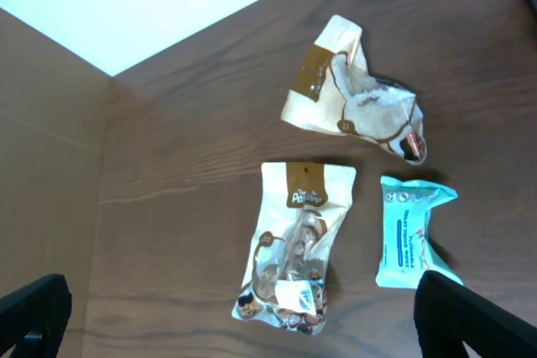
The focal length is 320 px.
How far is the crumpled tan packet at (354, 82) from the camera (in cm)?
41.9
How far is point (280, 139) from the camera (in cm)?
50.6
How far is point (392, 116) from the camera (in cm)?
37.5
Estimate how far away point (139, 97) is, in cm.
73.8
